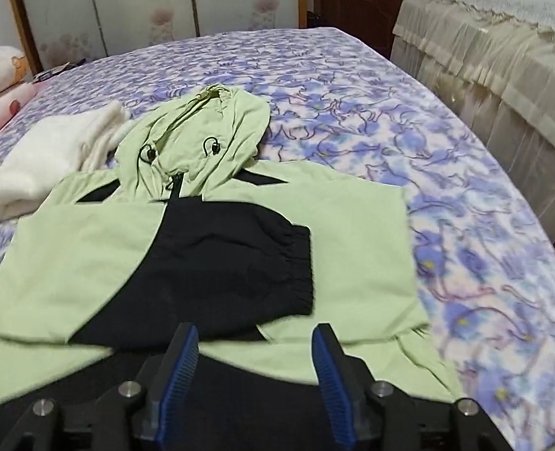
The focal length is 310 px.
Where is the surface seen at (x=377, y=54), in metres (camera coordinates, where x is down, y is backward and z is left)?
(-0.582, -0.875, -0.344)

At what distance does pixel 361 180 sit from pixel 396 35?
1.682m

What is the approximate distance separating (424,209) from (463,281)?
113 millimetres

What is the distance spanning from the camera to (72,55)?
1.656m

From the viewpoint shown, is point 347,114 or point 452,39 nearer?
point 347,114

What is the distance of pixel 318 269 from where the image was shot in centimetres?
30.9

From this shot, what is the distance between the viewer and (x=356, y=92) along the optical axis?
637mm

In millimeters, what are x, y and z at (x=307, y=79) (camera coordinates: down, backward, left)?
(-367, -699, -79)

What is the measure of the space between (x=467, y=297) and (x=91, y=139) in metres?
0.607

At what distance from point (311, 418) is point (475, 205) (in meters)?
0.382

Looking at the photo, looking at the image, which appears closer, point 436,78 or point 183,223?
point 183,223

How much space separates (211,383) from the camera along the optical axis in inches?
9.01

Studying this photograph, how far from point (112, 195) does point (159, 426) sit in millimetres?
408

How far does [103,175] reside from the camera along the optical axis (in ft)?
1.352

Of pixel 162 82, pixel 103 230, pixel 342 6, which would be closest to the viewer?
pixel 103 230

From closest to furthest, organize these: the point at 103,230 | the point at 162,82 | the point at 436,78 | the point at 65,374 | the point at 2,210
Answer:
the point at 65,374
the point at 103,230
the point at 2,210
the point at 162,82
the point at 436,78

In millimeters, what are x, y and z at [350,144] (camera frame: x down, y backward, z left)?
(-134, -478, -120)

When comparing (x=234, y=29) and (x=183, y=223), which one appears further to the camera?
(x=234, y=29)

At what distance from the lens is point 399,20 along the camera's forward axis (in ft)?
4.750

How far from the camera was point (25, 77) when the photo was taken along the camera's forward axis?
38.07 inches

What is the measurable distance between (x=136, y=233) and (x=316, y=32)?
4.141 feet

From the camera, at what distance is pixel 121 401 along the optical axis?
0.202ft

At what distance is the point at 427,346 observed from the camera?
0.250 m
